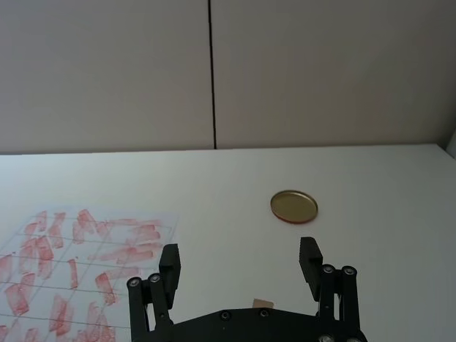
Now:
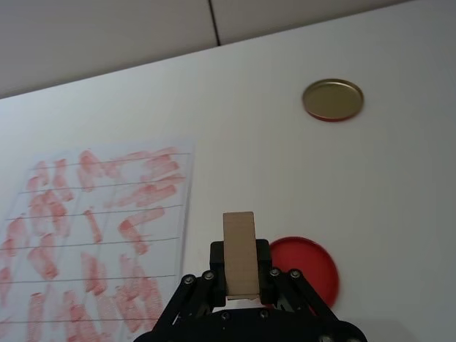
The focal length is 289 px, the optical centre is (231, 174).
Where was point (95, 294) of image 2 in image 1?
[57, 334]
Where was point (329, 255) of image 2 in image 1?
hidden
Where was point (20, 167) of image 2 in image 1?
[24, 212]
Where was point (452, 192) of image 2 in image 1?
[375, 295]
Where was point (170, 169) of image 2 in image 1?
[152, 237]
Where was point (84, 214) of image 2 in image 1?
[68, 261]
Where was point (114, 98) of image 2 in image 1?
[121, 172]
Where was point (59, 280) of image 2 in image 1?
[27, 317]
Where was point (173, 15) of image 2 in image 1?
[184, 121]
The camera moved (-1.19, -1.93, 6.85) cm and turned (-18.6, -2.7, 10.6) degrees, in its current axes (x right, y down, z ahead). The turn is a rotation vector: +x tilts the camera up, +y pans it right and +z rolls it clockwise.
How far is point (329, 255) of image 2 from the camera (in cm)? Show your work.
In image 1: hidden, so can't triangulate
Estimated depth ≈ 22.7 cm
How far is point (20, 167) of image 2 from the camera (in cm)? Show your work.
In image 1: (24, 212)
Lens distortion: small
Corrected for the turn = (24, 212) rotated by (18.6, 2.7, -10.6) degrees = (47, 153)
Disparity in x = 47 - 20 = 27 px
Pixels from centre = 47 - 231 = -184 px
Depth = (focal length × move right - pixels from centre × move ahead) / disparity = (289 × (-1.19) - (-184) × 6.85) / 27 = (-343.91 - (-1260.4)) / 27 = 916.49 / 27 = 33.9 cm
